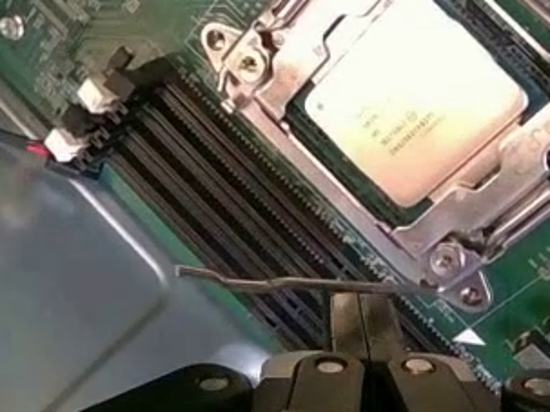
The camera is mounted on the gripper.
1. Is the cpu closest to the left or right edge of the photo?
right
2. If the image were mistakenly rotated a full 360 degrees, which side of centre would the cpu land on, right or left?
right
